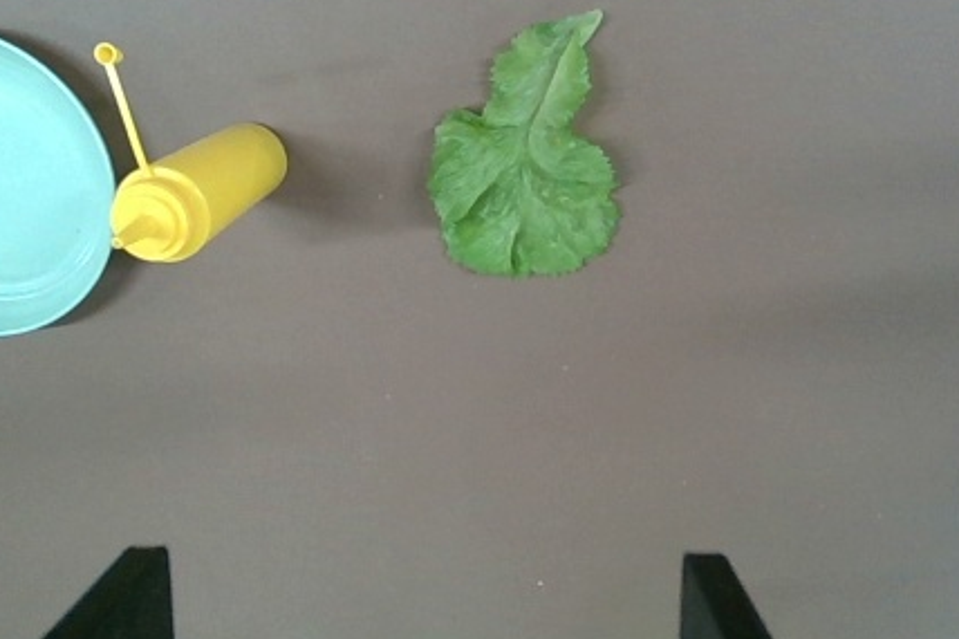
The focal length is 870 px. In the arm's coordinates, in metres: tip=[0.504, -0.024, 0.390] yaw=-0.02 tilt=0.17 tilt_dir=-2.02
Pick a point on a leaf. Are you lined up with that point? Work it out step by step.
Leaf: at (518, 184)
Spot straight below the gripper: (510, 190)
Offset right in the image ≈ 0.005 m
Offset up in the image ≈ 0.003 m
Image right, in the arm's axes = (cos(yaw), sin(yaw)) = (cos(-0.02), sin(-0.02)) = (1.000, -0.020)
Image up, in the arm's axes = (-sin(yaw), cos(yaw)) = (0.020, 1.000)
Move = offset right * image right + offset up * image up = 0.005 * (1.000, -0.020) + 0.003 * (0.020, 1.000) = (0.005, 0.003) m
New position = tip + move = (0.504, -0.024) + (0.005, 0.003) = (0.509, -0.021) m
Distance to move = sqrt(0.005^2 + 0.003^2) = 0.006 m
Lined up (within 0.02 m)? 0.006 < 0.02, so yes
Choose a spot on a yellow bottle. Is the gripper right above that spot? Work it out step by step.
Yellow bottle: at (180, 198)
Spot straight below the gripper: (510, 190)
Offset right in the image ≈ -0.149 m
Offset up in the image ≈ 0.021 m
Image right, in the arm's axes = (cos(yaw), sin(yaw)) = (cos(-0.02), sin(-0.02)) = (1.000, -0.020)
Image up, in the arm's axes = (-sin(yaw), cos(yaw)) = (0.020, 1.000)
Move = offset right * image right + offset up * image up = -0.149 * (1.000, -0.020) + 0.021 * (0.020, 1.000) = (-0.149, 0.024) m
New position = tip + move = (0.504, -0.024) + (-0.149, 0.024) = (0.355, 0.000) m
Distance to move = sqrt((-0.149)^2 + 0.024^2) = 0.151 m
Lined up (within 0.02 m)? 0.151 >= 0.02, so no
